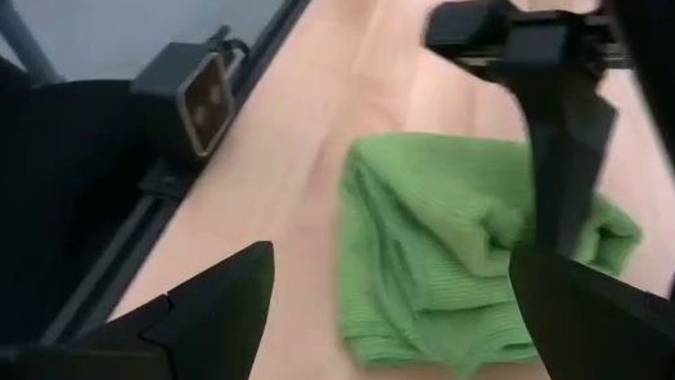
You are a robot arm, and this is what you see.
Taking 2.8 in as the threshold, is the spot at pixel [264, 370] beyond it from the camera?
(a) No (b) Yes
b

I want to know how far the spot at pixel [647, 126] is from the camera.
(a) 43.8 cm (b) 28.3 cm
b

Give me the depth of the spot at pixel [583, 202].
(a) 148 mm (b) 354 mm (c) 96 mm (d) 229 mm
a

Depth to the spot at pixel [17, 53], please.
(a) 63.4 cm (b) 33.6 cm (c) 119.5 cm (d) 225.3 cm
a

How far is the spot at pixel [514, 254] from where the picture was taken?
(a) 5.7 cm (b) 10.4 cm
b

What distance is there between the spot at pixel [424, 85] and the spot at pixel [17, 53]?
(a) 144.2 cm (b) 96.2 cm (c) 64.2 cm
c

